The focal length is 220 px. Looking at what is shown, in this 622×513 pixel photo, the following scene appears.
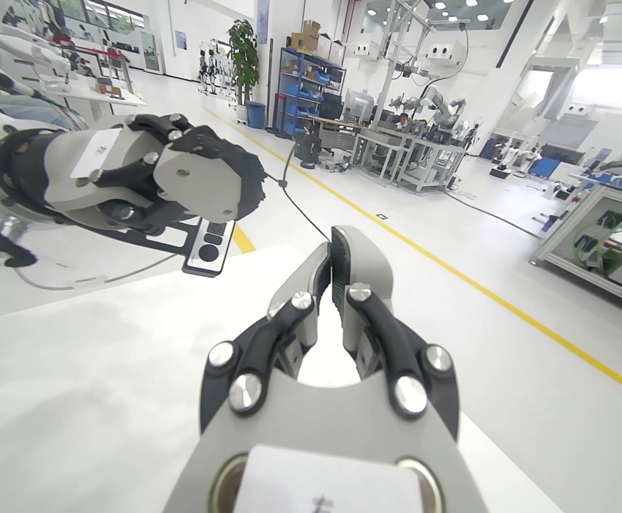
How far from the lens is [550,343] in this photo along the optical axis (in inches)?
58.01

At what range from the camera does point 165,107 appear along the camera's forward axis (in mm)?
3756

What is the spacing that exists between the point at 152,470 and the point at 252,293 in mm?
267

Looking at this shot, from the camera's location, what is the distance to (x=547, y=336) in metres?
1.520

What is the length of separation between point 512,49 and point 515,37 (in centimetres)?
20.2

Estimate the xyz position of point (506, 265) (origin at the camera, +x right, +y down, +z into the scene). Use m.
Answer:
(1.858, 0.269, 2.276)

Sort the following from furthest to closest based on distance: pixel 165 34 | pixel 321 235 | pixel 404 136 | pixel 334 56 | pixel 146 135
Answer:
pixel 165 34
pixel 334 56
pixel 404 136
pixel 321 235
pixel 146 135

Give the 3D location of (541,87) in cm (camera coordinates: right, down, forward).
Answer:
(459.9, -330.6, 470.2)

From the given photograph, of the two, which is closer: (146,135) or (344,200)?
(146,135)

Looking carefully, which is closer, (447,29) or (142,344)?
(142,344)

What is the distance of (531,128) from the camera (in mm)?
5026

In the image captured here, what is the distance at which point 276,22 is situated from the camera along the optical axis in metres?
3.894

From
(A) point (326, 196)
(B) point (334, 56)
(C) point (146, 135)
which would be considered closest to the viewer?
(C) point (146, 135)

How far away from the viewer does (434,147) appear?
339.0 centimetres

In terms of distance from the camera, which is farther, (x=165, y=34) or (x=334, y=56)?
(x=165, y=34)

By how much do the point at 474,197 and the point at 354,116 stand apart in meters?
2.769

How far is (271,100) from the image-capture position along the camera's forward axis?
4565mm

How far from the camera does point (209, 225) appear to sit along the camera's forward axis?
0.231 meters

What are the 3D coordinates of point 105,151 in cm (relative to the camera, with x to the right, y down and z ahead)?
(-13.7, -5.4, 13.2)

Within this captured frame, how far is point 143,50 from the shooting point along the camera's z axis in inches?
192.74

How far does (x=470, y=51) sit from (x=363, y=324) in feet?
23.543

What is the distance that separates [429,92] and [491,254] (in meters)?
2.325

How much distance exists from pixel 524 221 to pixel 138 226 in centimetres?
486.2
